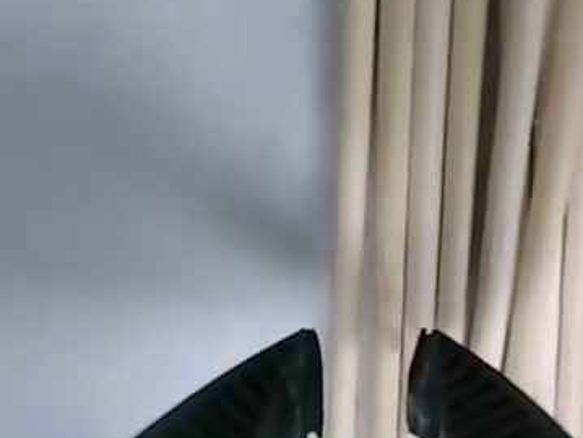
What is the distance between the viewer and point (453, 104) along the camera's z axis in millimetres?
125

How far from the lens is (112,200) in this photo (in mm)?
137

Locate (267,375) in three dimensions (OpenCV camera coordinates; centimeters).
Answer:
(-0.4, 2.5, 11.7)

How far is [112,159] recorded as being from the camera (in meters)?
0.135

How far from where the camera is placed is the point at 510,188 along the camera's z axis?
0.422 ft

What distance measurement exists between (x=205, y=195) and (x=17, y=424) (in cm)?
6.2

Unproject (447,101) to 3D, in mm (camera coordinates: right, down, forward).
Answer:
(27, -20, 126)

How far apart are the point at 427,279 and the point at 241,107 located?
0.150 feet

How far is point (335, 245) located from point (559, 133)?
1.75 inches

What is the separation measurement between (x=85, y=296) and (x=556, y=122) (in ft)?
0.303

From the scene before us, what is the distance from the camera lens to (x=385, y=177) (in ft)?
0.424

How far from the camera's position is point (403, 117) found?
127mm

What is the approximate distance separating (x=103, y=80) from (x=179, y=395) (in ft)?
0.203

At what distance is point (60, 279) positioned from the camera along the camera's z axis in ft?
0.466

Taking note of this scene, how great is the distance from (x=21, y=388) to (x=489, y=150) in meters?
0.101

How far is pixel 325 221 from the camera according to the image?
136 millimetres

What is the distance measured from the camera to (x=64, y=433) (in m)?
0.151

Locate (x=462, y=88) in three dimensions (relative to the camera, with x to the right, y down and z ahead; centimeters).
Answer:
(2.9, -2.2, 12.5)
